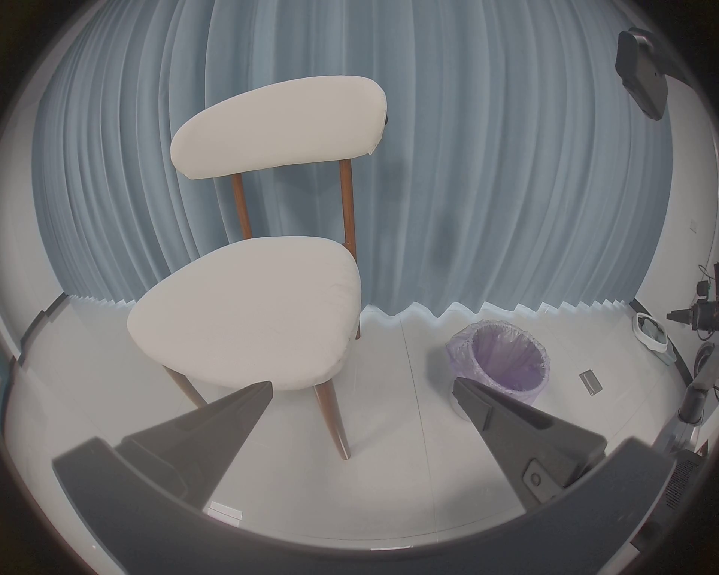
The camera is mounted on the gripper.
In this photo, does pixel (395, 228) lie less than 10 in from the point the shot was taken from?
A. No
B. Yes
A.
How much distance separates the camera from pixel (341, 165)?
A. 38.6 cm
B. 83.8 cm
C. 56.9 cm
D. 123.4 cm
A.
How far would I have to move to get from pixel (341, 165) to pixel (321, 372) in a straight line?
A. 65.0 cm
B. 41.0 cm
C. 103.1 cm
B.
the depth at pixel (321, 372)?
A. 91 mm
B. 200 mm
B.
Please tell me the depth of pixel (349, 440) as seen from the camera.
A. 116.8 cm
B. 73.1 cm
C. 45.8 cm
C.
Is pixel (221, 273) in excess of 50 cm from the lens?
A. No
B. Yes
A.
